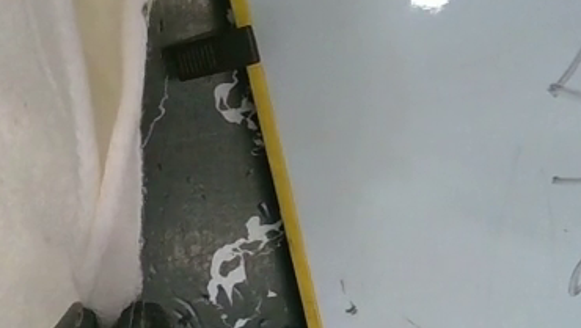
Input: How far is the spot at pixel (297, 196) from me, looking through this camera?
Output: Its depth is about 263 mm.
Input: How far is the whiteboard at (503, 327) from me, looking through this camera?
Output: Its depth is about 252 mm.
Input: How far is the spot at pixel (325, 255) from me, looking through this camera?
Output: Its depth is about 267 mm.
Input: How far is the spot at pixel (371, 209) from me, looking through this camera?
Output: Its depth is about 255 mm.
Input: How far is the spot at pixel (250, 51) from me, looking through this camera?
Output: Its depth is about 235 mm.
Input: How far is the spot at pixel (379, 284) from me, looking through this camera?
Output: Its depth is about 263 mm.
